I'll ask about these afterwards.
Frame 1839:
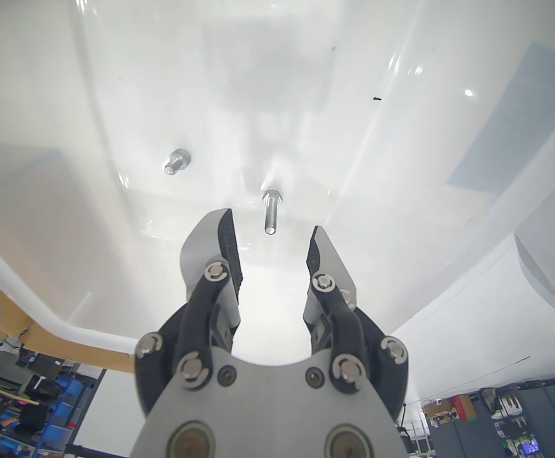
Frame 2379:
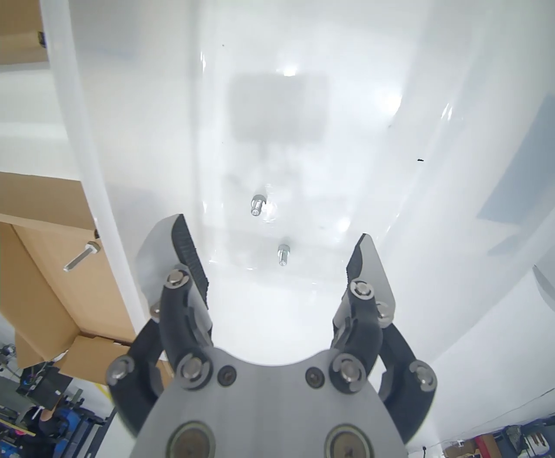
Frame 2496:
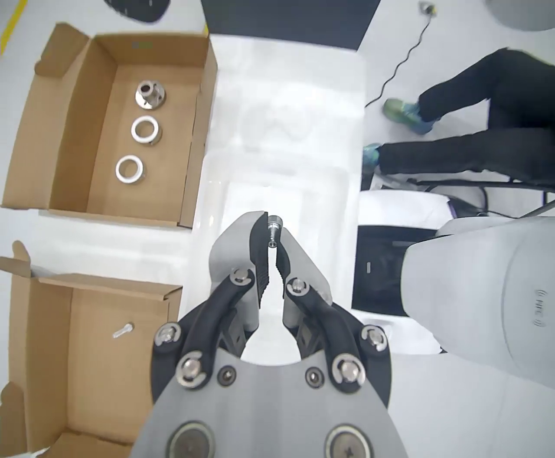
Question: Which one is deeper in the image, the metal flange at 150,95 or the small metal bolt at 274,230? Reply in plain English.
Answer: The metal flange is further.

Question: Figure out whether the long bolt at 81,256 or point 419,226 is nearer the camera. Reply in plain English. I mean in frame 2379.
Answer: That's point 419,226.

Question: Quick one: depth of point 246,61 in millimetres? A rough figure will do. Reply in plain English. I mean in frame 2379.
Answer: I'd estimate 130 millimetres.

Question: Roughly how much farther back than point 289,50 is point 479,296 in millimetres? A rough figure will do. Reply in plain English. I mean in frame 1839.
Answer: The gap is 1179 millimetres.

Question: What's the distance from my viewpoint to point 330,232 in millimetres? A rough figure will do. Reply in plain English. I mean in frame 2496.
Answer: It's about 365 millimetres away.

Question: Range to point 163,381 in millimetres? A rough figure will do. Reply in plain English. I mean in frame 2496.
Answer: About 61 millimetres.

